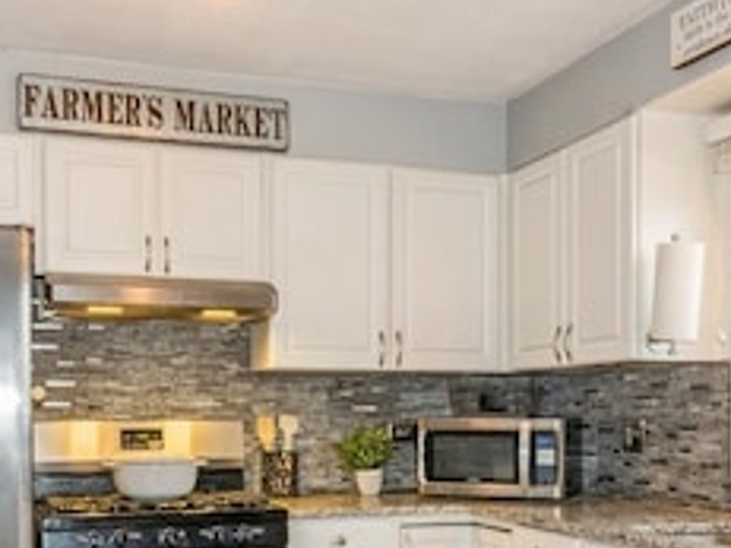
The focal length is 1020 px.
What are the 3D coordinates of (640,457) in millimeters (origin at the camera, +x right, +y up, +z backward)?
(957, -651, -3588)

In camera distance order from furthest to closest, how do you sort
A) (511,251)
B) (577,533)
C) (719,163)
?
(511,251), (719,163), (577,533)

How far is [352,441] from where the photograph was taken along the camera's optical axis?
373cm

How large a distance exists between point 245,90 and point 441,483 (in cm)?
156

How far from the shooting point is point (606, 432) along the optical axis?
3.78m

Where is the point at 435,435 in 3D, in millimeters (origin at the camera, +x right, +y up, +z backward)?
(253, -601, -3737)

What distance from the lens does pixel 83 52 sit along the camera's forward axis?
341 cm

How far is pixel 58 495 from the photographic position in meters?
3.31

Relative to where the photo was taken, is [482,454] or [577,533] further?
[482,454]

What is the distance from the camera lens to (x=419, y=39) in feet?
11.2

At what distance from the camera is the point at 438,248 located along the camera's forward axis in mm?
3841

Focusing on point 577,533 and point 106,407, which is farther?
point 106,407

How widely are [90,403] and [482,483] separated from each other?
4.66ft

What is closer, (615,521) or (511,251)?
(615,521)

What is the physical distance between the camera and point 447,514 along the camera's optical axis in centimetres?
335

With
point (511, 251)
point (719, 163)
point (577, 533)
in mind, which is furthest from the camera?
point (511, 251)

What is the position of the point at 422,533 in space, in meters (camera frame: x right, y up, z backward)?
(0.19, -0.87, -3.34)

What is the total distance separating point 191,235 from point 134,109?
0.45m

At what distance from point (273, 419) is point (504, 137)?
55.1 inches

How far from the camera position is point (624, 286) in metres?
3.21

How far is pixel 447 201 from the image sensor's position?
3882mm

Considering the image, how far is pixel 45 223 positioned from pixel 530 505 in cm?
184

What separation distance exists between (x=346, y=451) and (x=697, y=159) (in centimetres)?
153
